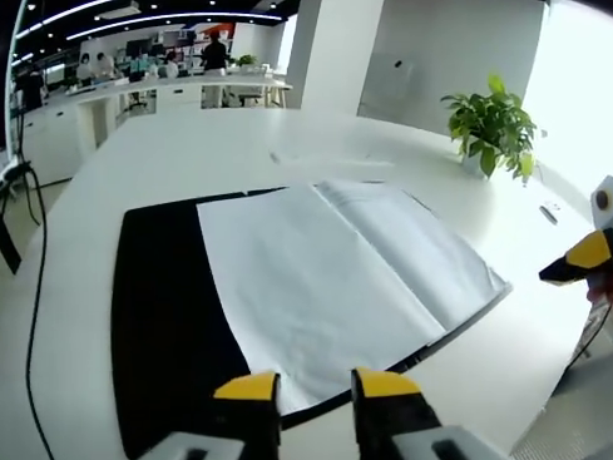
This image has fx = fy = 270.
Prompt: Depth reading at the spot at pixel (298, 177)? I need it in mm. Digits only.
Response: 471

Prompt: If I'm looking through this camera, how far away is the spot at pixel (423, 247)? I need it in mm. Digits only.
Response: 330

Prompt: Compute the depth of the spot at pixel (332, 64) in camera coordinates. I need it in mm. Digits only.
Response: 2508

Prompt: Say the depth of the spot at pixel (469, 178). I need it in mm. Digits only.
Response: 718

